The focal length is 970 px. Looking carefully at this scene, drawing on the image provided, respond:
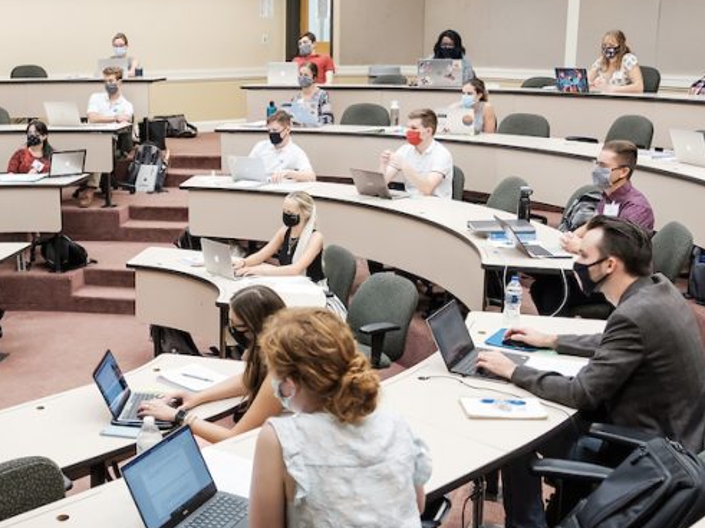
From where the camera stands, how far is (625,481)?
279cm

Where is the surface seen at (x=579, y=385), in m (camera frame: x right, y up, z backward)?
(0.78, -0.42, -3.56)

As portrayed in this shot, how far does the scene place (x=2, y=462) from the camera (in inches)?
115

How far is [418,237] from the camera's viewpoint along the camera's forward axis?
264 inches

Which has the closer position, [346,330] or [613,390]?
[346,330]

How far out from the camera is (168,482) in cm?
263

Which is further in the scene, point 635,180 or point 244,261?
point 635,180

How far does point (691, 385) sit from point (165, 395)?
6.11 ft

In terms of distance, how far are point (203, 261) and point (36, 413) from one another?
245 centimetres

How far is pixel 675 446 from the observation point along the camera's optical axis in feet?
9.52

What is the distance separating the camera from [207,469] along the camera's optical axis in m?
2.79

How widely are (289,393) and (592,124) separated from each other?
767cm

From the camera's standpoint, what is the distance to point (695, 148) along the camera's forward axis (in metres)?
7.20

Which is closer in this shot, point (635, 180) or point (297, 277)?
point (297, 277)

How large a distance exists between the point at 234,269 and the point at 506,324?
1821mm

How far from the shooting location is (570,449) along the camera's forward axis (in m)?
3.70

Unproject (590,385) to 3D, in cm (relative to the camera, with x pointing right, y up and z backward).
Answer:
(81, -42, -355)

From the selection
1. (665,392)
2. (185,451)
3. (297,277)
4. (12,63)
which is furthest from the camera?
(12,63)

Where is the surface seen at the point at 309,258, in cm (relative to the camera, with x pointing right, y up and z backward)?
(-26, 3, -577)

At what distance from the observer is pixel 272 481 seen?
232 cm

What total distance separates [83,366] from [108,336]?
65 centimetres

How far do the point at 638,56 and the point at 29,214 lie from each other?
7000 millimetres

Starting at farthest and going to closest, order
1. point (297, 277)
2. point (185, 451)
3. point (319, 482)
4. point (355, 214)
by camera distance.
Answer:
point (355, 214) > point (297, 277) > point (185, 451) > point (319, 482)
